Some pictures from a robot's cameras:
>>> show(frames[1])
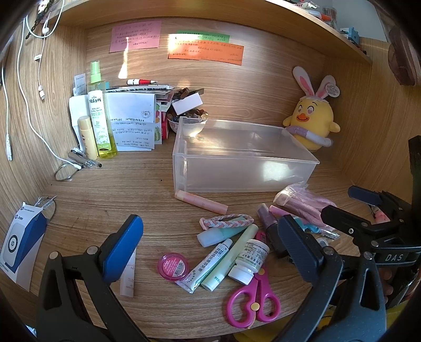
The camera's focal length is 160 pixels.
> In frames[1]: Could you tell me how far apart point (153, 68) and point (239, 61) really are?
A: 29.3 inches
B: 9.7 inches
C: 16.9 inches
B
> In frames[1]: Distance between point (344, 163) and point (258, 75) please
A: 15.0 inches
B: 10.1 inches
A
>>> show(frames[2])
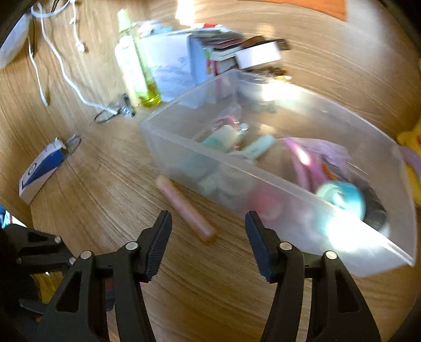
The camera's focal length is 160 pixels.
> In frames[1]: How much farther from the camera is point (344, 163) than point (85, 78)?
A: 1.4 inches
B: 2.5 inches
B
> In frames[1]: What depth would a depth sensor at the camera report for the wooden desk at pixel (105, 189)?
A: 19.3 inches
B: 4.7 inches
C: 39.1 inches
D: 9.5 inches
D
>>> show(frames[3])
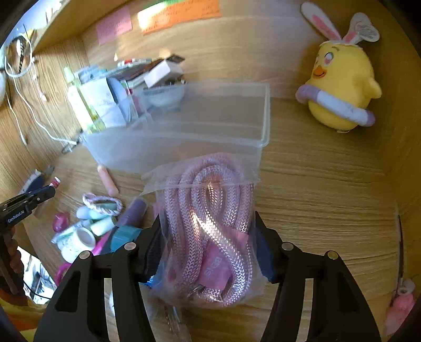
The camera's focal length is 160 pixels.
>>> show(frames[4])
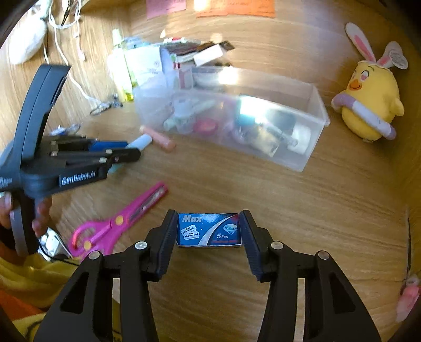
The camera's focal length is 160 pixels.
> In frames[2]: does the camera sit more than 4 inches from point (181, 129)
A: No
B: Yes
B
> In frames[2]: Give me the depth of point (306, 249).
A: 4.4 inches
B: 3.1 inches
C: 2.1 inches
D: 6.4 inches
A
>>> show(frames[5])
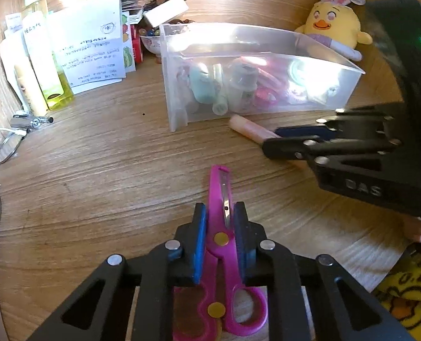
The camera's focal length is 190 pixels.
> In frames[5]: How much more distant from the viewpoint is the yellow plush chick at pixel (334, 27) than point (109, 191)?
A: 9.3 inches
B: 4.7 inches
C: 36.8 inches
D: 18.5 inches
B
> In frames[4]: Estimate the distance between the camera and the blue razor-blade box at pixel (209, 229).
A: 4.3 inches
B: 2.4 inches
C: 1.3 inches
A
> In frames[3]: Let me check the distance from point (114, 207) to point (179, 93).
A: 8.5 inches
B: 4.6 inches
A
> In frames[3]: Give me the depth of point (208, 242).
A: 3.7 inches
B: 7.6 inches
A
